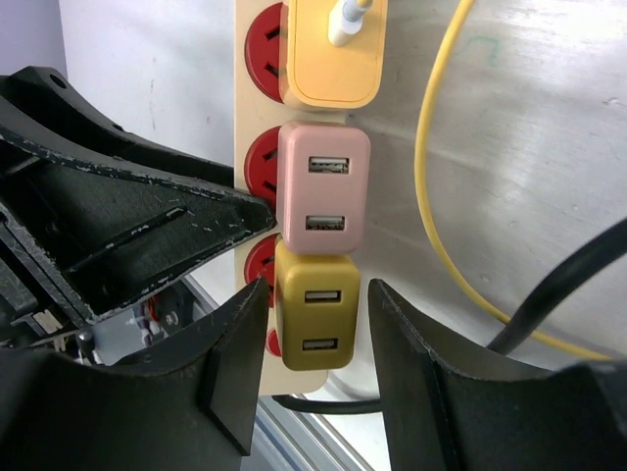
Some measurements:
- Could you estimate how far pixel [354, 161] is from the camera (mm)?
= 122
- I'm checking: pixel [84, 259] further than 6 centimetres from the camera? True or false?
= true
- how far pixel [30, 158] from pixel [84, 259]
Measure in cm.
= 4.0
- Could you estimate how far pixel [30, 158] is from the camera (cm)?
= 13.4
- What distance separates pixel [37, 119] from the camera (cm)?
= 17.0
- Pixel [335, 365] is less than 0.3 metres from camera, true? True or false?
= true
